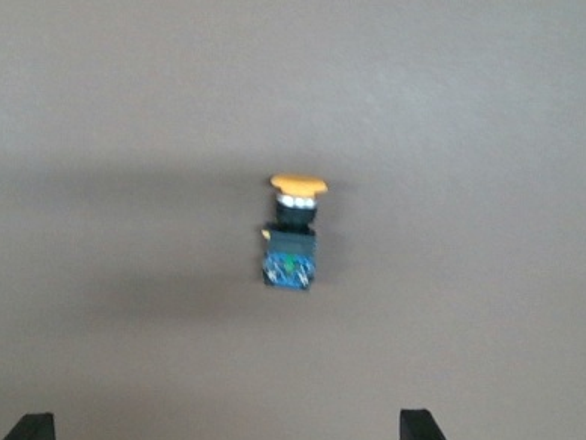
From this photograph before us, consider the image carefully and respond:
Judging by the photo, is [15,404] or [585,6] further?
[15,404]

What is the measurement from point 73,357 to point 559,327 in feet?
1.199

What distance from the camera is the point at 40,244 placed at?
1.432 ft

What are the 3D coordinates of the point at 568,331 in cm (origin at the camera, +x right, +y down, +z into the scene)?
(20.0, 8.1, 43.4)

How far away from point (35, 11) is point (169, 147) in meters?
0.140

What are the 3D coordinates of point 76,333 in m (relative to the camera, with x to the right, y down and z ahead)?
(-0.168, 0.087, 0.445)

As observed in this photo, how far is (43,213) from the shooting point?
1.422ft

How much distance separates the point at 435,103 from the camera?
0.415 m

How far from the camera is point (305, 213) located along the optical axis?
406 millimetres

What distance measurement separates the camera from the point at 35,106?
42.3 centimetres

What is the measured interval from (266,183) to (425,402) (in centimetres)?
20.2

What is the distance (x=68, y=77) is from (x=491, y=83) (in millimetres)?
303

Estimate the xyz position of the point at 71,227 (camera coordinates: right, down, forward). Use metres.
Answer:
(-0.167, 0.006, 0.434)

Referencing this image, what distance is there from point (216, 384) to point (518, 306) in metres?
0.232

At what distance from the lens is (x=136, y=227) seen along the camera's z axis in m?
0.433

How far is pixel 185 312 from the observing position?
0.441m

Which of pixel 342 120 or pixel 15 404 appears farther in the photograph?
pixel 15 404

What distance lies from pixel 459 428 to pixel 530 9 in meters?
0.306

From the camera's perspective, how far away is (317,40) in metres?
0.411

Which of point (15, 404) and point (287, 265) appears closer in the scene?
point (287, 265)

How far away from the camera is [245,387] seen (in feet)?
1.467
